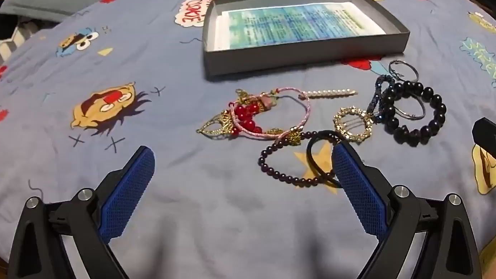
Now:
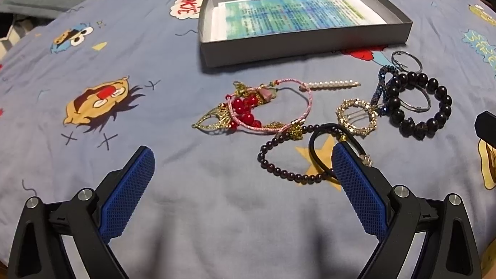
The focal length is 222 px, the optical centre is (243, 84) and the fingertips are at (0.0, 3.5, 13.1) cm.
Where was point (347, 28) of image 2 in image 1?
[346, 39]
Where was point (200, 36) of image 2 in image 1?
[204, 45]
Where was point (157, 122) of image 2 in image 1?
[162, 127]
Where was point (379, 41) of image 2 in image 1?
[377, 51]
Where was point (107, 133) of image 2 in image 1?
[115, 136]
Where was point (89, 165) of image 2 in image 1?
[95, 167]
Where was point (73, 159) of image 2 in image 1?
[79, 161]
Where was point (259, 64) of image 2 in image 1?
[260, 73]
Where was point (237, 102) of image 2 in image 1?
[239, 109]
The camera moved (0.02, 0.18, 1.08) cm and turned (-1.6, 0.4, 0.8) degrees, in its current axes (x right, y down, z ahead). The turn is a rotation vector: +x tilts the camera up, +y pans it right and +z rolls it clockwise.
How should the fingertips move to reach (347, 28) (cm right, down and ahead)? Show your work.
Same point in image 1: (346, 39)
Lens distortion: too large to triangulate
Depth ≈ 23.7 cm
Right of the camera ≈ 12.3 cm
Down from the camera ≈ -6.7 cm
Offset = (right, down, depth) - fingertips = (12.3, -6.7, 23.7) - (0.0, 3.5, 13.1) = (12.3, -10.2, 10.6) cm
Would closing now pinch that exact spot? no
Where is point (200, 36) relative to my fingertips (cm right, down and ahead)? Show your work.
Same point in image 1: (204, 45)
Lens distortion: small
Corrected for the turn = (204, 45) rotated by (1.6, -0.4, -0.8) degrees = (202, 39)
Disparity in y = 39 - 36 = 3 px, too small to triangulate
Depth ≈ 25.6 cm
Right of the camera ≈ -5.1 cm
Down from the camera ≈ -5.8 cm
Offset = (right, down, depth) - fingertips = (-5.1, -5.8, 25.6) - (0.0, 3.5, 13.1) = (-5.1, -9.3, 12.5) cm
Would closing now pinch that exact spot? no
